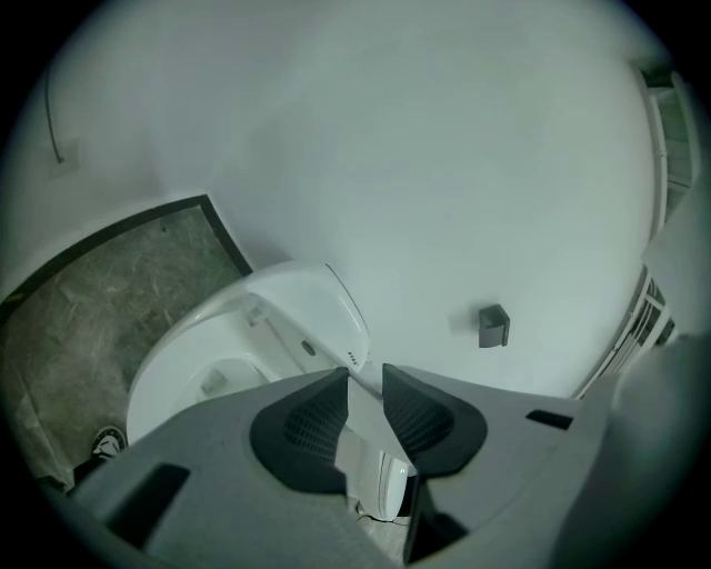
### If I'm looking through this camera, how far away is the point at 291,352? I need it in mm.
400mm

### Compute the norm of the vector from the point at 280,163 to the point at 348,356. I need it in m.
0.667m

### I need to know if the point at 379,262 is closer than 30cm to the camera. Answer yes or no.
No

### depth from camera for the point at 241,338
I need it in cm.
29.8cm

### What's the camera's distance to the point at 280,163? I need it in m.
0.479m

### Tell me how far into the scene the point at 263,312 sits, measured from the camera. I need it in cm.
36.1cm

